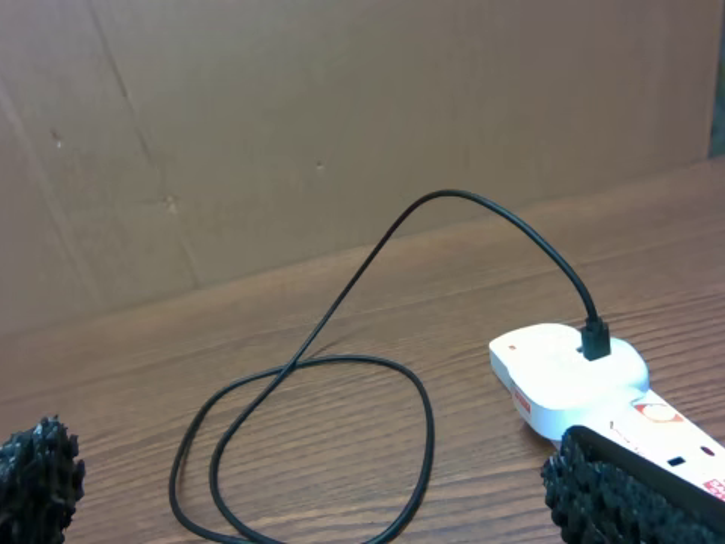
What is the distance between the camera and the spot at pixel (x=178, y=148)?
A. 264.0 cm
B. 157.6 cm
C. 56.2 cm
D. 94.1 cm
C
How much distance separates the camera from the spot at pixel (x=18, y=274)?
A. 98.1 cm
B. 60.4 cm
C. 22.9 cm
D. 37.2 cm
B
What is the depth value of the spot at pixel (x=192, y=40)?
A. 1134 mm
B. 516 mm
B
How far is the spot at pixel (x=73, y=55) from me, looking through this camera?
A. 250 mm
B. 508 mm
B
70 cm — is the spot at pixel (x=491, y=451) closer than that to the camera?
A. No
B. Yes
B
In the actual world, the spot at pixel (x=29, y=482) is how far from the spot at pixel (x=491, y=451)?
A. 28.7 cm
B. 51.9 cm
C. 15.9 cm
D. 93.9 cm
A
